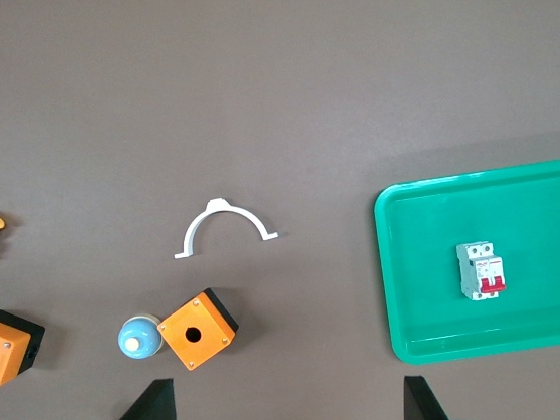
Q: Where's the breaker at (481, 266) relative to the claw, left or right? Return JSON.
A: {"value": "right"}
